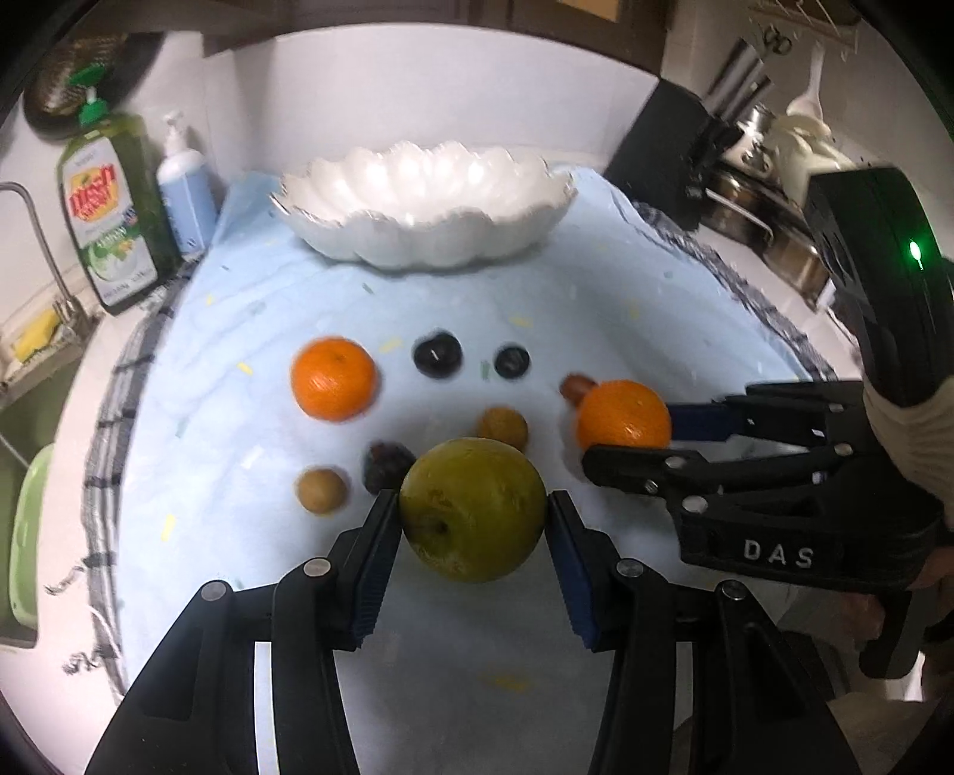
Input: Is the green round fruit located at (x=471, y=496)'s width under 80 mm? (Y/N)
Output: Y
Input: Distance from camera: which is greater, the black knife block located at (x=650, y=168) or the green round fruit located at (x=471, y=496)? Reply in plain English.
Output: The black knife block is the farther one.
